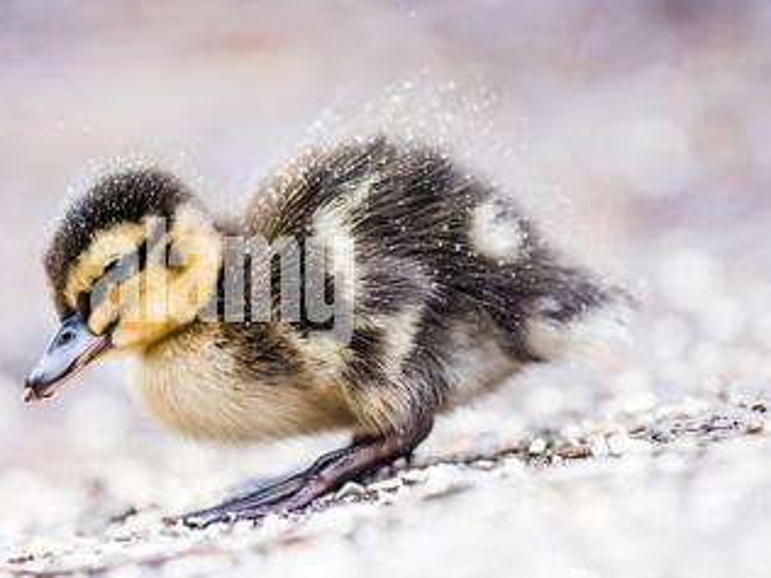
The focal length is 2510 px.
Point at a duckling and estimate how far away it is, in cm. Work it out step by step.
Position in the image: (294, 347)
Endpoints: (59, 313), (625, 298)
Span in the image = √((625 - 59)² + (313 - 298)²) = 566 px
Actual span ≈ 9.9 cm
Depth = focal length × actual span / span in the image = 2510 × 9.9 / 566 = 43.9 cm
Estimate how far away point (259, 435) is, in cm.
44.3
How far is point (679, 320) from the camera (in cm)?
52.1
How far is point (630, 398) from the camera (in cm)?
48.4
